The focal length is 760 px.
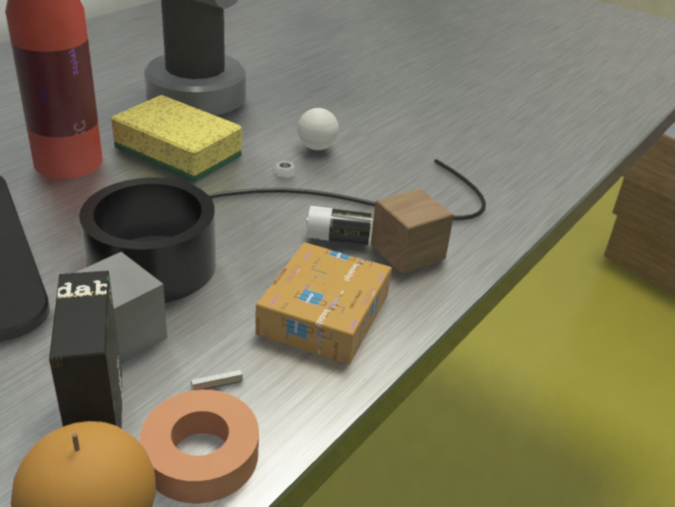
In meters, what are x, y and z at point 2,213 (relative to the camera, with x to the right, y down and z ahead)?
(-0.263, -0.032, 0.601)

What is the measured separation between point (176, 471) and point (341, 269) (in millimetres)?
196

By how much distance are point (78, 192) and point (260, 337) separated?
24.0cm

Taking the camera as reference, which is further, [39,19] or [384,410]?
[39,19]

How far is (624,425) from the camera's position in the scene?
1.729 metres

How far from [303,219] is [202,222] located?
4.76 inches

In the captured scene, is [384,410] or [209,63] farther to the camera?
[209,63]

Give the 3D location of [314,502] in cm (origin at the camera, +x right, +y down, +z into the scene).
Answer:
(-4.6, 48.9, 150.5)

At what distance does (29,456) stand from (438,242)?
13.30 inches

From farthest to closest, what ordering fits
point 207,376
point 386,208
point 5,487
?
point 386,208 → point 207,376 → point 5,487

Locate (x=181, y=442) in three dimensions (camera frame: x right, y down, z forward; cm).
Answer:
(-9.0, 10.9, 44.3)

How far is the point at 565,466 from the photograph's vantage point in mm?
1621

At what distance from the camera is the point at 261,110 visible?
31.75 inches

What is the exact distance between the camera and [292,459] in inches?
17.29

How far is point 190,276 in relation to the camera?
0.543 metres

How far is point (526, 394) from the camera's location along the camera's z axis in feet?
5.865

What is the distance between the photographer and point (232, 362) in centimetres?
49.9

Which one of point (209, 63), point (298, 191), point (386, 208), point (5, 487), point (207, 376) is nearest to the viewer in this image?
point (5, 487)

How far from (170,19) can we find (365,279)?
0.371 meters

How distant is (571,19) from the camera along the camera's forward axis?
3.704 feet

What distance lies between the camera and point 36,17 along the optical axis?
587mm

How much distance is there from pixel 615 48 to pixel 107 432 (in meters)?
0.904
